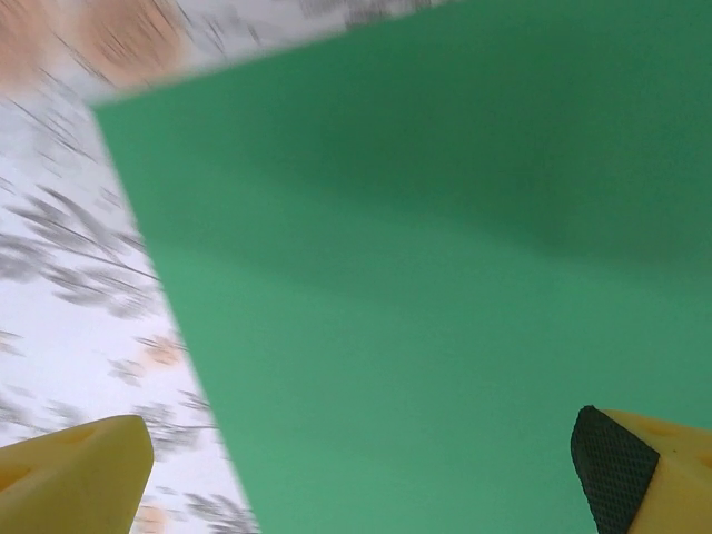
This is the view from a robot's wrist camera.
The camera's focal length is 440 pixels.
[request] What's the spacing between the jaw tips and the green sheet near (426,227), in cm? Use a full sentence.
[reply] The distance from the fingertips to the green sheet near (426,227) is 6.5 cm.
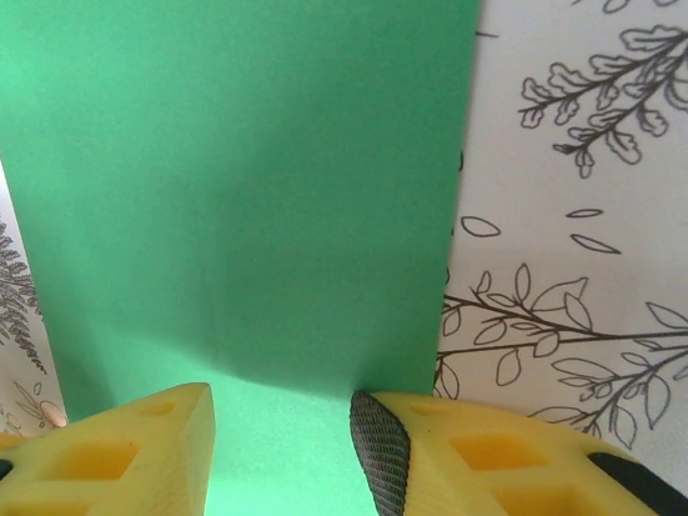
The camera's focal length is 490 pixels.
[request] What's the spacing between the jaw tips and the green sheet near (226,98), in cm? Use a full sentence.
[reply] The distance from the fingertips to the green sheet near (226,98) is 5.8 cm.
